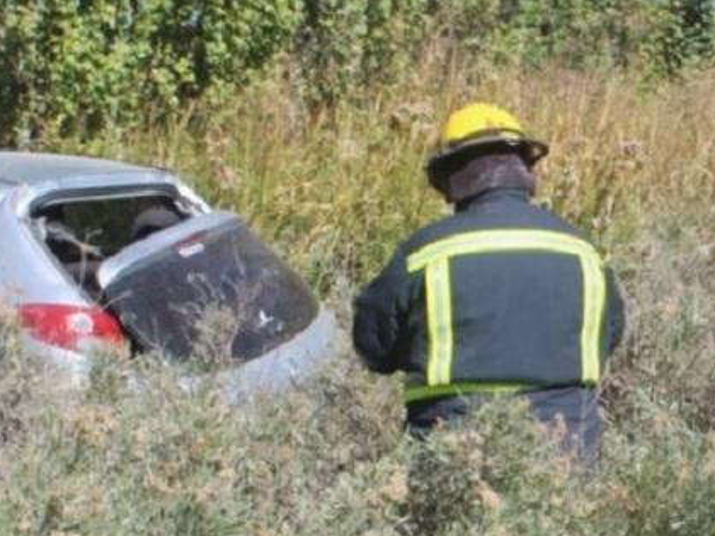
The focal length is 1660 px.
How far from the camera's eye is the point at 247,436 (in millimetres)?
3826

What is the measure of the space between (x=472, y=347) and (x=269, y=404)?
0.56 metres

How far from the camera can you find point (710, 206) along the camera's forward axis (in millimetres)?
9316

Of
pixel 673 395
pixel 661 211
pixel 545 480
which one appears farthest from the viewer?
pixel 661 211

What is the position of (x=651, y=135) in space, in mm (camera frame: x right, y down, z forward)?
(1870, -847, 10646)

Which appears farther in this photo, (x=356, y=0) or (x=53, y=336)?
(x=356, y=0)

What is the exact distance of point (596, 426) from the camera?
463cm

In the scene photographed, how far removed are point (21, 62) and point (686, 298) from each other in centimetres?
678

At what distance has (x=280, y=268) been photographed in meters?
6.72

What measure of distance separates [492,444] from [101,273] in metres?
2.61

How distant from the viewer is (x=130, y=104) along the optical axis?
11.9 meters

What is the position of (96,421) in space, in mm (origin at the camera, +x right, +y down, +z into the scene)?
(-533, 312, 3365)

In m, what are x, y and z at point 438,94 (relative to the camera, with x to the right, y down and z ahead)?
(0.55, -1.19, 11.35)

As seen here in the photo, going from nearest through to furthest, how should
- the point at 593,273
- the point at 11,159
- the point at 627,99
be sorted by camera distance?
the point at 593,273
the point at 11,159
the point at 627,99

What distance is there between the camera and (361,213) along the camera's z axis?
30.1 feet

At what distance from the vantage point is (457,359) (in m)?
4.37

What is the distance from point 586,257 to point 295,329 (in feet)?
6.82

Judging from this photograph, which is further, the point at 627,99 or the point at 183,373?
the point at 627,99

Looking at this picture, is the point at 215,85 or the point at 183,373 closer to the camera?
the point at 183,373

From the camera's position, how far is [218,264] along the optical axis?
20.6 ft

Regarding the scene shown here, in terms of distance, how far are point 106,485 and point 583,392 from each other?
69.4 inches

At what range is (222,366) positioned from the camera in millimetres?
4101

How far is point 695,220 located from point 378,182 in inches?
69.2
